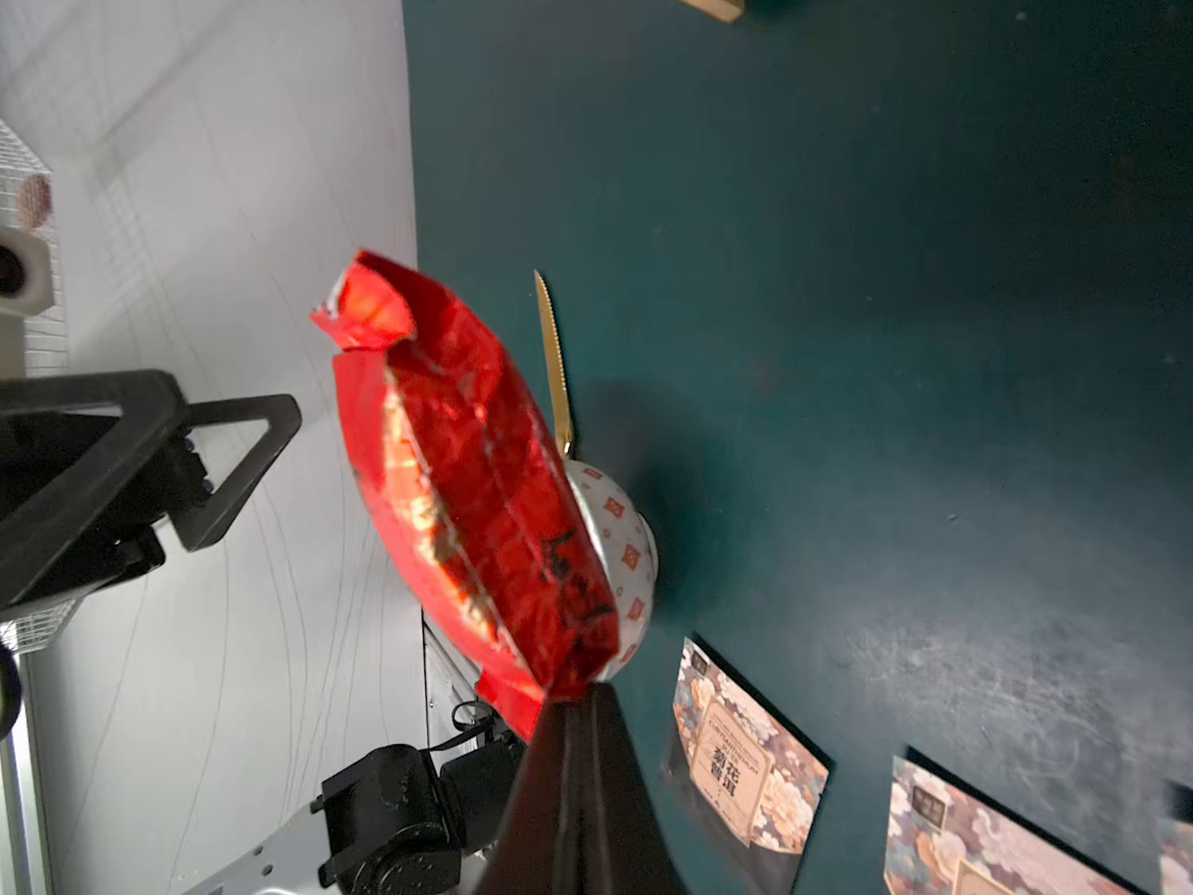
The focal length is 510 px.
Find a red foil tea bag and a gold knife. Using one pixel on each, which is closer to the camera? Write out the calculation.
Red foil tea bag: at (448, 442), depth ≈ 7.6 cm
Gold knife: at (545, 299), depth ≈ 35.3 cm
Compare the depths: 7.6 < 35.3
Answer: red foil tea bag
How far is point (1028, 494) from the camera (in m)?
0.143
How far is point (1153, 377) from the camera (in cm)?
12.2
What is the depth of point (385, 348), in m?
0.077
